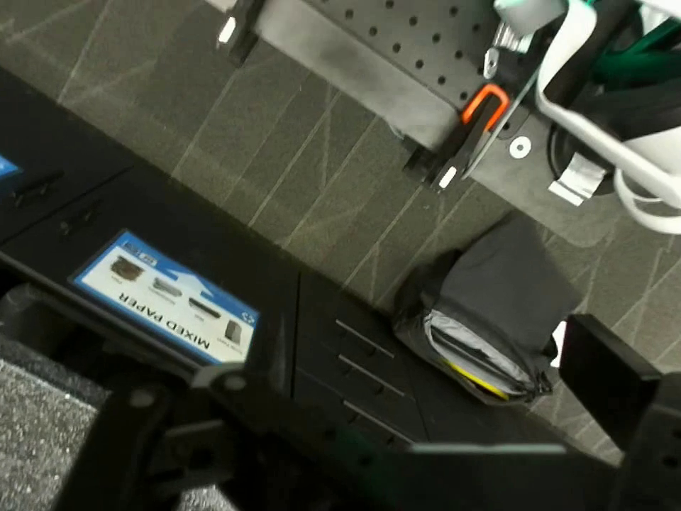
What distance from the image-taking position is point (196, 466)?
112mm

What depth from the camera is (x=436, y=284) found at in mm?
1282

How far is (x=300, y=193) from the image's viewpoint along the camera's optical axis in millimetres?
1335

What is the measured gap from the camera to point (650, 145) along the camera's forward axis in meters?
0.419

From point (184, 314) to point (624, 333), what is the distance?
4.249 feet

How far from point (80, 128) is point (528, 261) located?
3.753 feet

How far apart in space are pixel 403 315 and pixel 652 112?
3.020 feet

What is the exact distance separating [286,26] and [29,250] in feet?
1.561

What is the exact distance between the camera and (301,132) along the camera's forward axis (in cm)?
128.2

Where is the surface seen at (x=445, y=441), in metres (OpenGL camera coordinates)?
(0.194, -0.345, -0.971)

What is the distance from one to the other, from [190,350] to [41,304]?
0.214 meters

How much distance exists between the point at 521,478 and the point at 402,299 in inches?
50.26

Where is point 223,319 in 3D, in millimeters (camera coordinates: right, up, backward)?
(-194, -106, -850)

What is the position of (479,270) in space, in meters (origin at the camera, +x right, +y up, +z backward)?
(0.355, -0.039, -1.343)

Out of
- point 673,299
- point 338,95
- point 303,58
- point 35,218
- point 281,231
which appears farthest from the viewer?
point 673,299

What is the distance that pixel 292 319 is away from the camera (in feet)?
3.326

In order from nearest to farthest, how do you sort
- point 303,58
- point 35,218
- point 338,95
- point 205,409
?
point 205,409 → point 303,58 → point 35,218 → point 338,95

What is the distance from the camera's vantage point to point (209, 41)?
1.198 metres

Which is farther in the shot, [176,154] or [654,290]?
[654,290]

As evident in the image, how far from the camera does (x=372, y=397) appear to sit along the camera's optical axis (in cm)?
94.1

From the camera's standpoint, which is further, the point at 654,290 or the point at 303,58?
the point at 654,290

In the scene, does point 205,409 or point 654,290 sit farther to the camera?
point 654,290

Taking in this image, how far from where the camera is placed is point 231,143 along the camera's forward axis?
1.281m
